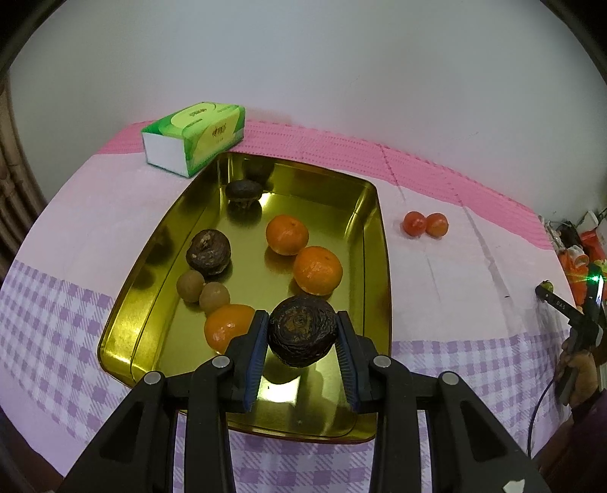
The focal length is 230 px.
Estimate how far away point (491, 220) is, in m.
0.359
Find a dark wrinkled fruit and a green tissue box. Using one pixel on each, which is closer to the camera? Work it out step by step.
Dark wrinkled fruit: pixel (302, 330), depth ≈ 10.5 cm
Green tissue box: pixel (194, 137), depth ≈ 23.1 cm
Compare the depths: 10.5 < 23.1
Closer to the camera: dark wrinkled fruit
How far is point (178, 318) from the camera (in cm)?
16.1
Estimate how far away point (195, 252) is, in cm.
17.5
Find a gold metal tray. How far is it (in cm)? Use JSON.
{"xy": [374, 243], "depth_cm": 20.5}
